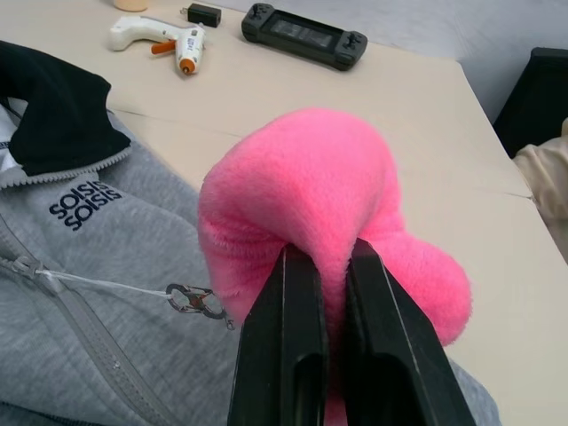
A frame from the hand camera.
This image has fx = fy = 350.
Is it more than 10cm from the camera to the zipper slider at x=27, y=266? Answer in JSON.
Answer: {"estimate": true}
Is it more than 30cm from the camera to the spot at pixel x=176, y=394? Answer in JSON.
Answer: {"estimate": false}
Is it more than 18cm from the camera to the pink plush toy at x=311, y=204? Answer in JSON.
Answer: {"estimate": false}
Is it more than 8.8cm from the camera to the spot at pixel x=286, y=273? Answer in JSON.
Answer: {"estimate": false}
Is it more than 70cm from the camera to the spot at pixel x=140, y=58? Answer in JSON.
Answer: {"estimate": false}
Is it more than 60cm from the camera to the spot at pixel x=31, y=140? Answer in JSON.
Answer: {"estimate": false}
